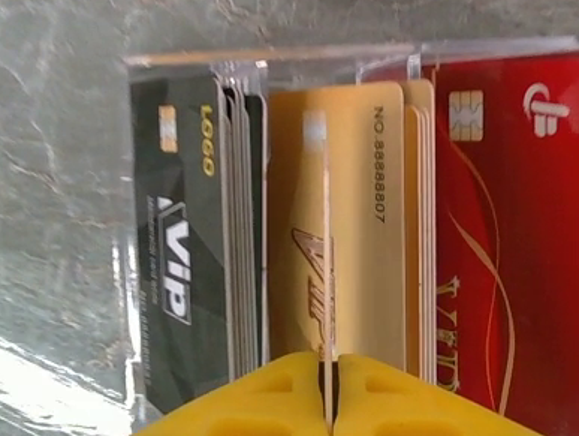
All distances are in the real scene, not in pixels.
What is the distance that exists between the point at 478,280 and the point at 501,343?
14 mm

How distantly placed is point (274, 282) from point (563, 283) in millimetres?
69

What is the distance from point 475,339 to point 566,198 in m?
0.039

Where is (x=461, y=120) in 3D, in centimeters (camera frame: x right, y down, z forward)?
(3.8, -2.2, 12.6)

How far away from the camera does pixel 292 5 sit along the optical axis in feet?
0.570

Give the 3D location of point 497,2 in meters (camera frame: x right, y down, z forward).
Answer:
(0.064, -0.066, 0.171)

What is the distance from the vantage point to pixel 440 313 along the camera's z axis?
137 millimetres

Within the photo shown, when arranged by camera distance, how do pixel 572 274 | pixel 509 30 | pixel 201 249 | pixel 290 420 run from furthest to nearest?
pixel 509 30
pixel 201 249
pixel 572 274
pixel 290 420

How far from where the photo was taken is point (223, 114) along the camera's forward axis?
0.126 m

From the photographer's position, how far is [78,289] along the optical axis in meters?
0.191

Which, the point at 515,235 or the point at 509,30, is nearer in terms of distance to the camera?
the point at 515,235

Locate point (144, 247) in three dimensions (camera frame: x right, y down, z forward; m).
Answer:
(-0.039, 0.008, 0.161)

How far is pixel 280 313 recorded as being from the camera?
15.2 centimetres

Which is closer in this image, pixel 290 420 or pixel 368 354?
pixel 290 420

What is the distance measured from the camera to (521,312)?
124 millimetres

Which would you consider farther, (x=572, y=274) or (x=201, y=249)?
(x=201, y=249)

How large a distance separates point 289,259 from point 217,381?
0.106ft

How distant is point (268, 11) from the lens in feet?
0.572

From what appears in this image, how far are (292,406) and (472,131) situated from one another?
0.250ft

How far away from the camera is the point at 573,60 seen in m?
0.109

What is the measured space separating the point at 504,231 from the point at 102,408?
0.141 meters

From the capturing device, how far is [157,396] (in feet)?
0.548

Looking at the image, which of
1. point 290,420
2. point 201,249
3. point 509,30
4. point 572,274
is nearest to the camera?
point 290,420
